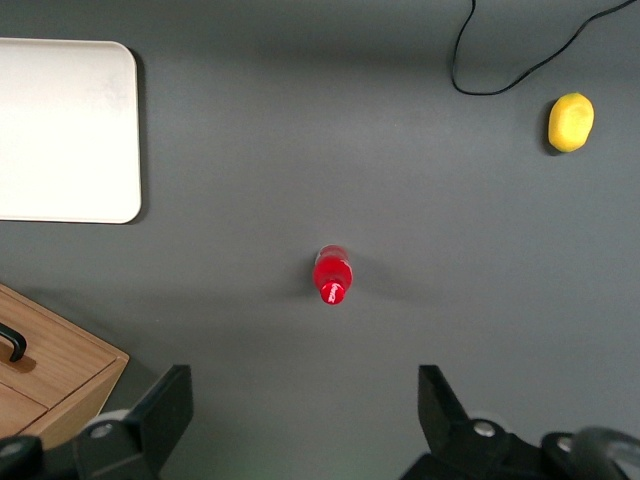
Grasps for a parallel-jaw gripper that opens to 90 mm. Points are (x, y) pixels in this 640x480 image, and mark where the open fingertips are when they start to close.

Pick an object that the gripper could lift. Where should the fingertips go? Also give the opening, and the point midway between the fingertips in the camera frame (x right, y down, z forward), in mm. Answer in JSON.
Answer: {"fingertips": [[562, 155], [566, 93]], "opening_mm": 90, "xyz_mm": [358, -173, 571]}

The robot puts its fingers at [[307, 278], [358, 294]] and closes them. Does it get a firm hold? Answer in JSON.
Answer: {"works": true}

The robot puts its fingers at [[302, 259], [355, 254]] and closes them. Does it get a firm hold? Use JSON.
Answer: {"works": false, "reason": "misses"}

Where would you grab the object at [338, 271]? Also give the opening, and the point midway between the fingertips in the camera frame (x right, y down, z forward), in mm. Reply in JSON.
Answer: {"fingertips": [[302, 278], [365, 285]], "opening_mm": 75, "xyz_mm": [10, 50, 458]}

